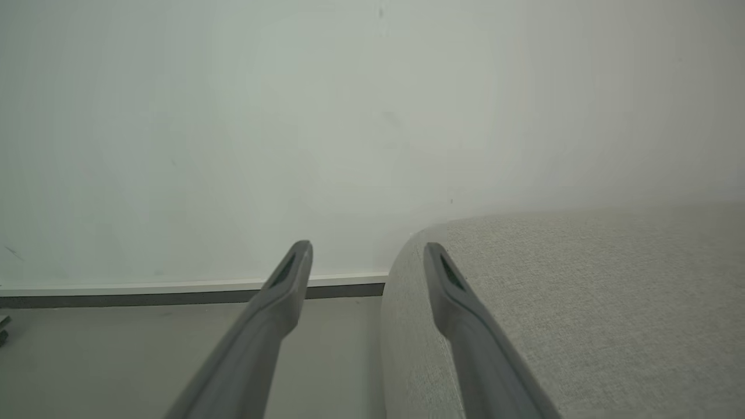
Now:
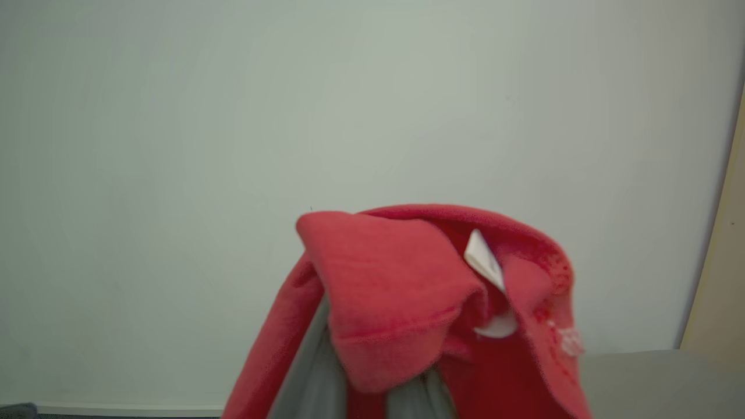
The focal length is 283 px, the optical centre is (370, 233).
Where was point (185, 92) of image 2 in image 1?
out of view
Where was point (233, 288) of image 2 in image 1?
[294, 144]
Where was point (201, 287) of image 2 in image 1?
[255, 146]
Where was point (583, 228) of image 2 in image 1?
out of view
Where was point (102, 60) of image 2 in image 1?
out of view
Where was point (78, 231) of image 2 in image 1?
[97, 88]
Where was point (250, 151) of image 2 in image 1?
out of view
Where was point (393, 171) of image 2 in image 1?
out of view
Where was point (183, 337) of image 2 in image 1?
[250, 208]
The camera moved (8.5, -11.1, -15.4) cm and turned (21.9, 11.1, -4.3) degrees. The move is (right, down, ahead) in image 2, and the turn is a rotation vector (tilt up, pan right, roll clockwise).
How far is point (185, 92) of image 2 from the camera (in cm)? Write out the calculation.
In image 1: out of view, so can't triangulate
Depth ≈ 59.4 cm
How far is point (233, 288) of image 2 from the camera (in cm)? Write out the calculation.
In image 1: (294, 144)
Lens distortion: small
With the camera's turn undone = (294, 144) rotated by (-21.9, -11.1, 4.3) degrees = (239, 245)
Parallax in y = 245 - 288 = -43 px
Pixels from centre = 245 - 233 = 12 px
Depth = (focal length × move down - pixels from centre × move ahead) / parallax = (283 × (-11.1) - 12 × (-15.4)) / (-43) = (-3141.3 - (-184.8)) / (-43) = -2956.5 / (-43) = 68.8 cm
